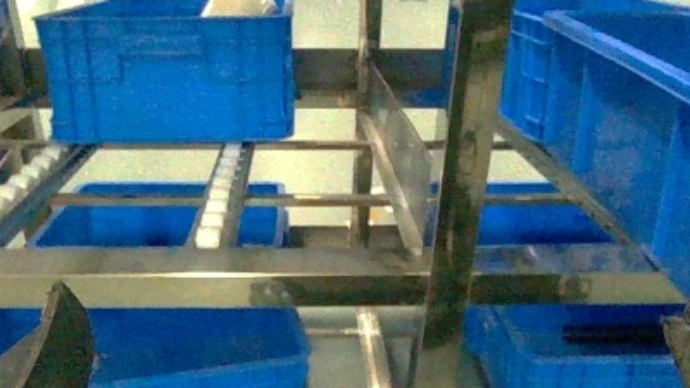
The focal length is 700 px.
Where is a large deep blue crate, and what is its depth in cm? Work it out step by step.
Location: (140, 71)
Opposite edges: (46, 71), (291, 66)
Span in pixels = sqrt((291 - 46)^2 + (71 - 66)^2) = 245 px
Actual span ≈ 30.6 cm
Depth = focal length * actual span / span in pixels = 700 * 30.6 / 245 = 87.4 cm
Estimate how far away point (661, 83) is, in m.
0.557
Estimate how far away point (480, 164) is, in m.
0.546
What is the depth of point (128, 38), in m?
0.852
